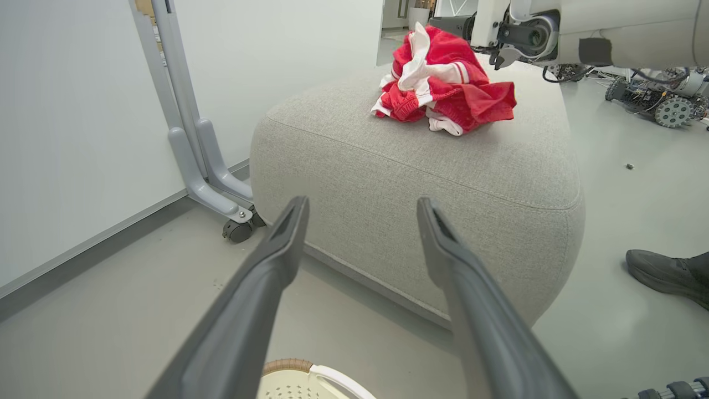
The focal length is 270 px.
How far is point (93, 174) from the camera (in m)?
0.50
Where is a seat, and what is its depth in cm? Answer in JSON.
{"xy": [432, 183], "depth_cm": 35.6}
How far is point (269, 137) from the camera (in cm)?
46.9
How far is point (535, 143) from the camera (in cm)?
39.5
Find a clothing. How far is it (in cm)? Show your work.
Pixel: (443, 83)
Endpoints: (390, 68), (515, 99)
Apparent size = √((515 - 390)² + (99 - 68)²) = 129 px
Actual size ≈ 19.8 cm
Depth = focal length × actual size / apparent size = 270 × 19.8 / 129 = 41.4 cm
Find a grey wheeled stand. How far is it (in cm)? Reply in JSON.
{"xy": [194, 149], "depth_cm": 66.2}
